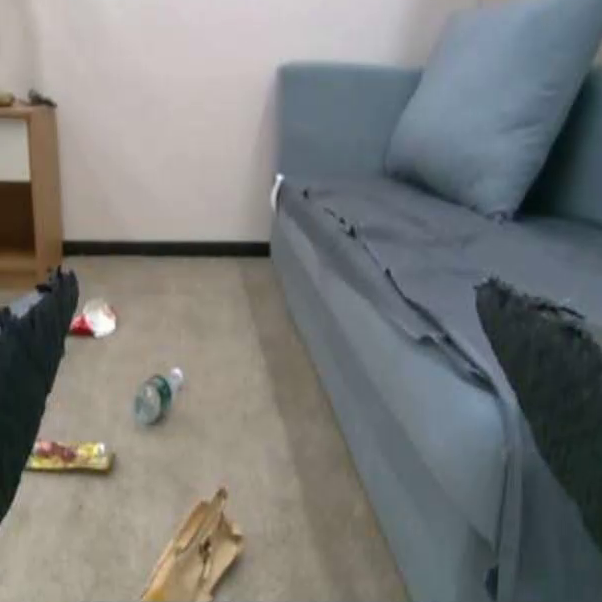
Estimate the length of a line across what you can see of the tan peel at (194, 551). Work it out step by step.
Real size ≈ 8.8 cm
Endpoints: (173, 538), (226, 573)
Size in pixels = √((226 − 173)² + (573 − 538)²) = 64 px
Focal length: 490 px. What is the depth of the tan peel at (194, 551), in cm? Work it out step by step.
Depth = focal length × real size / size in pixels = 490 × 8.8 / 64 = 67.4 cm
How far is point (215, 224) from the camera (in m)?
1.96
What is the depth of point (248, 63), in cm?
183.3
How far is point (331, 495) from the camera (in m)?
0.89
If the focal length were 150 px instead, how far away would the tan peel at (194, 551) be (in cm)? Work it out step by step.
Depth = focal length × real size / size in pixels = 150 × 8.8 / 64 = 20.6 cm
